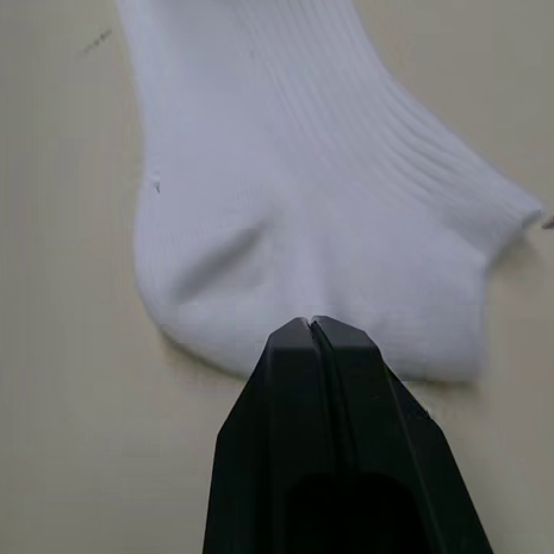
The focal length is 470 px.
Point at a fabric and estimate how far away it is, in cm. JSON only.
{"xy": [306, 191], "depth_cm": 12.4}
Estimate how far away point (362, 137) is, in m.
0.13
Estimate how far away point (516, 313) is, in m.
0.11
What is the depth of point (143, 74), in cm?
14.2
